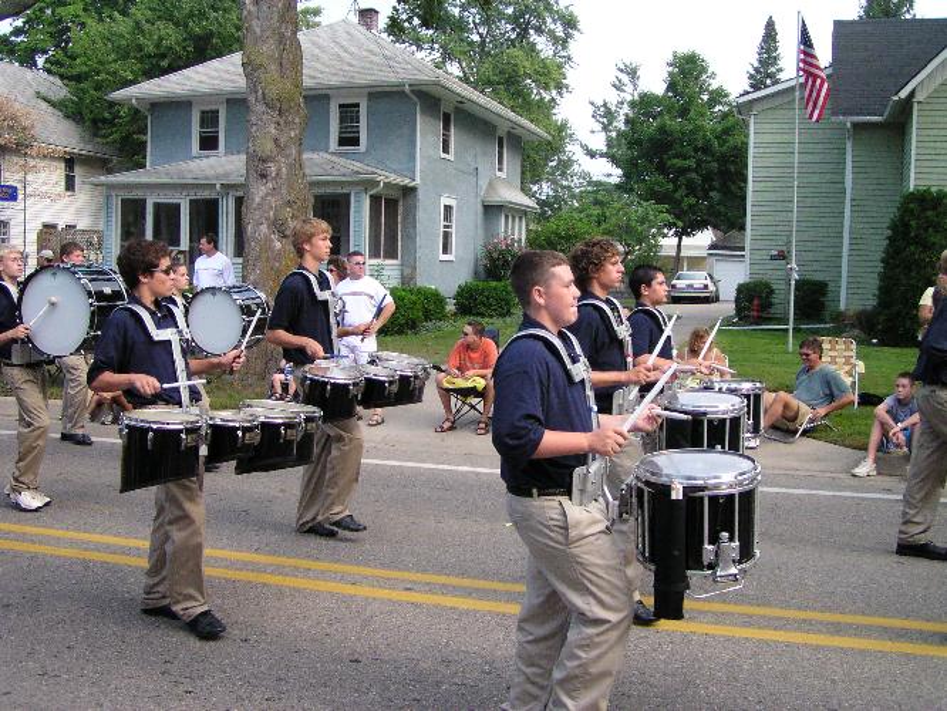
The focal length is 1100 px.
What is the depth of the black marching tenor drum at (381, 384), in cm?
773.8
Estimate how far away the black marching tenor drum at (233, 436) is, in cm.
597.3
